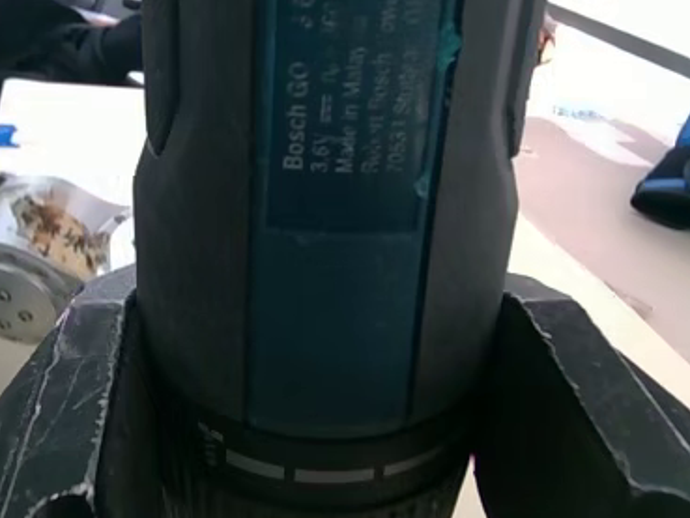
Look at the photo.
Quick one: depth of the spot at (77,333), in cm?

about 7.0 cm

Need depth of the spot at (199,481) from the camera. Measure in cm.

about 7.9 cm

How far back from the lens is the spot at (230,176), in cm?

about 6.1 cm

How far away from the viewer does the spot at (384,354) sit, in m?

about 0.068 m

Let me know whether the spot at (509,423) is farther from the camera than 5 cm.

yes

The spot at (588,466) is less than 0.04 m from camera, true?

no

